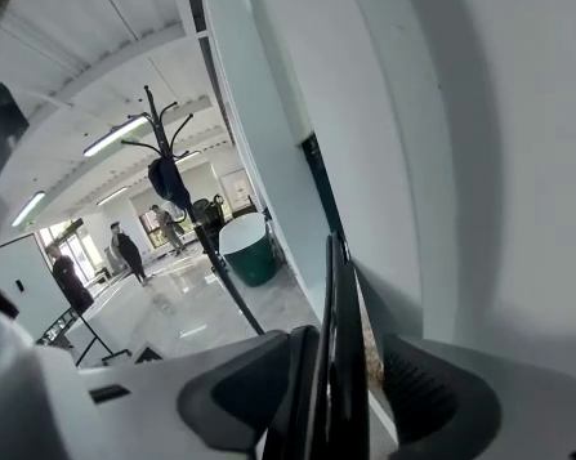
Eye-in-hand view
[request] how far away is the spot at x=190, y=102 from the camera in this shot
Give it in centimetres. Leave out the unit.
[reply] 320.6
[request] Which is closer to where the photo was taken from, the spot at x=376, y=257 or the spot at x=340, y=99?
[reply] spot at x=340, y=99
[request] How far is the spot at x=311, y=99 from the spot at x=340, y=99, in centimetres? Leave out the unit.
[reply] 4.1
